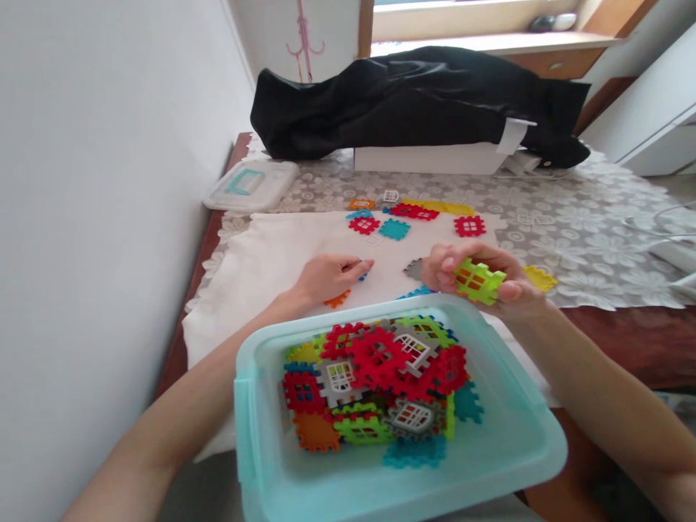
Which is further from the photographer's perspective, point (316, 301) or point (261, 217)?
point (261, 217)

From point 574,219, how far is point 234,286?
0.682 meters

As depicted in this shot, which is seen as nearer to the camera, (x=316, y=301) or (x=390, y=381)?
(x=390, y=381)

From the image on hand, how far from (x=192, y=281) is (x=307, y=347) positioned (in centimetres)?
27.2

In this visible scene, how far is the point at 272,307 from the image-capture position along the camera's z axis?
0.317 meters

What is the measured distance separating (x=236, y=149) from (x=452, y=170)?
64.3 cm

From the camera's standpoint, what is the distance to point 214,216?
506 mm

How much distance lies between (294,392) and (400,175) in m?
0.615

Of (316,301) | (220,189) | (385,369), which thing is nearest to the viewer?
(385,369)

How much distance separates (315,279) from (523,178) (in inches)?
23.91

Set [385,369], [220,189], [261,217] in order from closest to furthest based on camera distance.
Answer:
[385,369] < [261,217] < [220,189]

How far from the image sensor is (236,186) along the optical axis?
0.547m

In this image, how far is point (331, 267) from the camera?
335 mm

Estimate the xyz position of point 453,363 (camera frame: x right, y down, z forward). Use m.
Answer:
(0.105, 0.137, 0.241)

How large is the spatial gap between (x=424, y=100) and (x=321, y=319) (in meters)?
0.521

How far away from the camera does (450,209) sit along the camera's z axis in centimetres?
49.3

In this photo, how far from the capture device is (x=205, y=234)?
472 mm

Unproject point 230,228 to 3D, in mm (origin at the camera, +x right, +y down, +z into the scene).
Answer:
(-249, -93, 474)

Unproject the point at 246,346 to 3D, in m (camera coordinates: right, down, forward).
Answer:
(-0.095, 0.106, 0.212)

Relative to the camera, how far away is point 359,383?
0.761 feet

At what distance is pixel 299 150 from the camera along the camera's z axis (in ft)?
1.816

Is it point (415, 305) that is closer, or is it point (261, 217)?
point (415, 305)

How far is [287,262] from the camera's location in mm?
405
